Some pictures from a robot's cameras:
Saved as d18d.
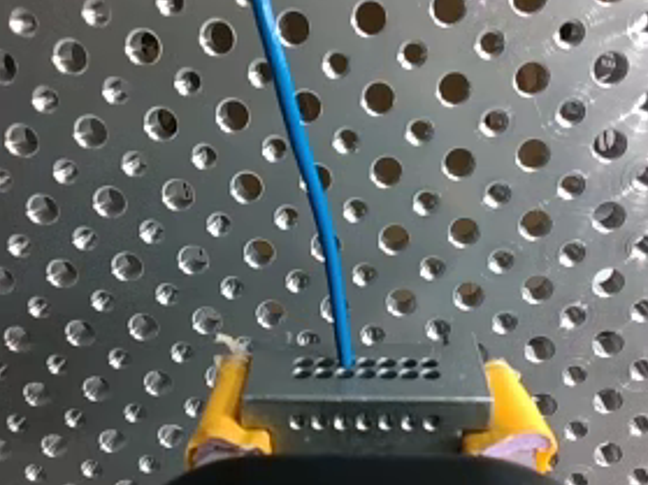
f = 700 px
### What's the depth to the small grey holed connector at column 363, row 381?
~11.7 centimetres.

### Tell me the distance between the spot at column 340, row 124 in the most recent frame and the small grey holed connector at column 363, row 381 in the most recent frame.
~9.4 centimetres.

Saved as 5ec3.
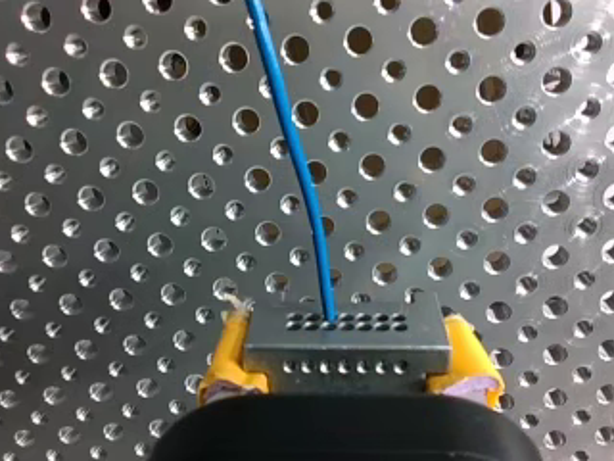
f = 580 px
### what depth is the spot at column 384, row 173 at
~19.6 centimetres.

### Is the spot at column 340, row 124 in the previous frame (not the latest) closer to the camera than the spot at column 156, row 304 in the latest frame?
Yes.

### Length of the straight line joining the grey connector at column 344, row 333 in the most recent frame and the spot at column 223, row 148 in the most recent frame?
~10.2 centimetres.

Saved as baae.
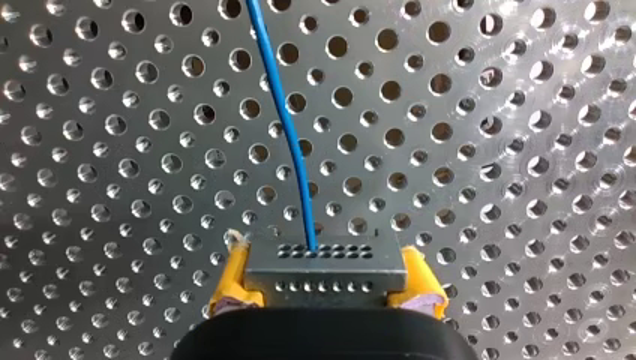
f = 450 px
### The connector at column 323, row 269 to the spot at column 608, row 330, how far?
~18.6 centimetres.

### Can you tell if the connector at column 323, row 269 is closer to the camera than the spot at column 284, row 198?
Yes.

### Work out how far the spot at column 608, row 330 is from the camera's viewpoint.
~22.5 centimetres.

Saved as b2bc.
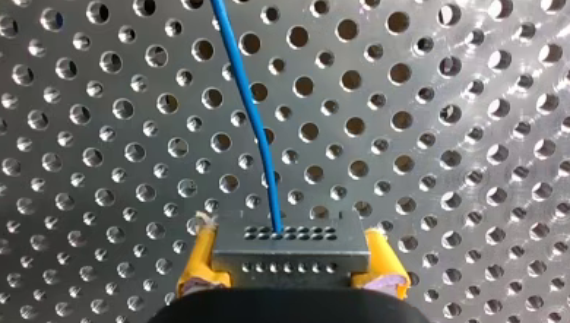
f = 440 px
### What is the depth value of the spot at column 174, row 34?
~18.7 centimetres.

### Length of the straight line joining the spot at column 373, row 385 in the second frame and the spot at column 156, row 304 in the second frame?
~12.7 centimetres.

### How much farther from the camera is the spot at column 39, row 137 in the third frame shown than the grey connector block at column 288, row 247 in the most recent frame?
8.0 centimetres.

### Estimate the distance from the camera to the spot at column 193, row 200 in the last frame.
~20.9 centimetres.

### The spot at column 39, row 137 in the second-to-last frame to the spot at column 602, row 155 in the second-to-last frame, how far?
~24.8 centimetres.

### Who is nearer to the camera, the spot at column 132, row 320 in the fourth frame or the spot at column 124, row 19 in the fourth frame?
The spot at column 124, row 19 in the fourth frame.

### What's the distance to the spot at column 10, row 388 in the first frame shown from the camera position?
~23.0 centimetres.

